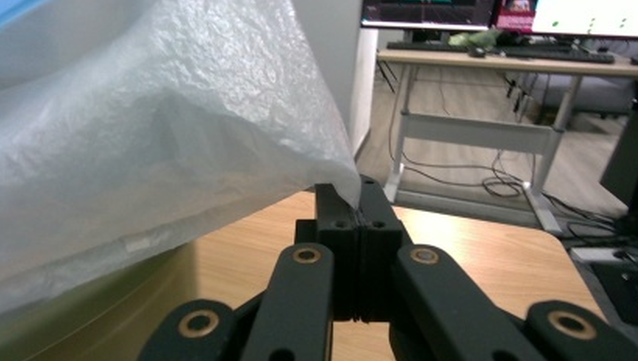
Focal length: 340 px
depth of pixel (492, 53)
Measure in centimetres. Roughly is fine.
Approximately 142 centimetres.
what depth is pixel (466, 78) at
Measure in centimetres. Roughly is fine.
Approximately 483 centimetres.
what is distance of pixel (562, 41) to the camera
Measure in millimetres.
Approximately 1509 millimetres.
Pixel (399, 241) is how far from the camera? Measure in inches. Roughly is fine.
Approximately 3 inches.
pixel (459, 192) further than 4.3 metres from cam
Nope.
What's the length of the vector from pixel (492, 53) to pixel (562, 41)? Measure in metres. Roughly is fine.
Approximately 0.38 metres.
